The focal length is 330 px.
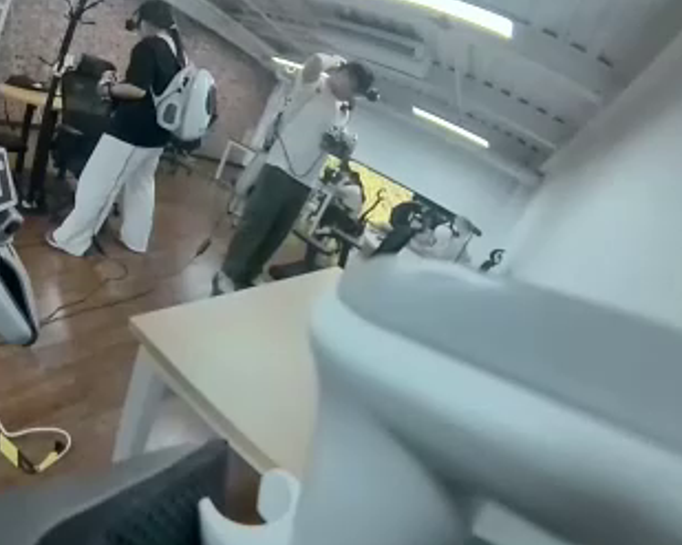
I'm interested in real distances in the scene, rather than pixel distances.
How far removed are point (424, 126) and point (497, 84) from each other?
1.212m

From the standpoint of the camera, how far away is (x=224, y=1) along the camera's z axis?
4.370 m

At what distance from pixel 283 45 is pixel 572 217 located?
16.630 feet

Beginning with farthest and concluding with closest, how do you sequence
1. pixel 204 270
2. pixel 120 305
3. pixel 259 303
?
pixel 204 270
pixel 120 305
pixel 259 303

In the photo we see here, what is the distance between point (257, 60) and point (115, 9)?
2424mm

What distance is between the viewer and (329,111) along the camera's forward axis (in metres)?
2.022

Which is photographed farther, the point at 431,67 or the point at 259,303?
the point at 431,67

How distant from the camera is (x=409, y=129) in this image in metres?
4.896

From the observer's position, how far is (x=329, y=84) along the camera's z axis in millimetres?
1968

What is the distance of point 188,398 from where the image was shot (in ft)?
1.595

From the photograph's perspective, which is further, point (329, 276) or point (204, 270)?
point (204, 270)

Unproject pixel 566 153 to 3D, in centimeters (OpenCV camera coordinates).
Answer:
(272.5, -142.1, 362.3)

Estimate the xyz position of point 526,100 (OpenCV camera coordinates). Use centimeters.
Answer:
(244.9, -221.2, 390.9)

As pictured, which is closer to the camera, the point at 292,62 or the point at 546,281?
the point at 546,281

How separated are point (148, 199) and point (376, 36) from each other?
3540 mm

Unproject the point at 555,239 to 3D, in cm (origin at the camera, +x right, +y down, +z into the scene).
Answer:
(165.8, -26.2, 241.9)

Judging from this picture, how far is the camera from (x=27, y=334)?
0.234 m

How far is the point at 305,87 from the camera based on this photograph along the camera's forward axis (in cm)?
191.5

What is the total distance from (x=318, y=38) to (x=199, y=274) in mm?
3828

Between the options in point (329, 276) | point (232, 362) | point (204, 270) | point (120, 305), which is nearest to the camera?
point (232, 362)

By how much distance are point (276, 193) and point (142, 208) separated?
974 millimetres

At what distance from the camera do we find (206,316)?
635 mm

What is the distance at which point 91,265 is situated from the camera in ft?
5.597
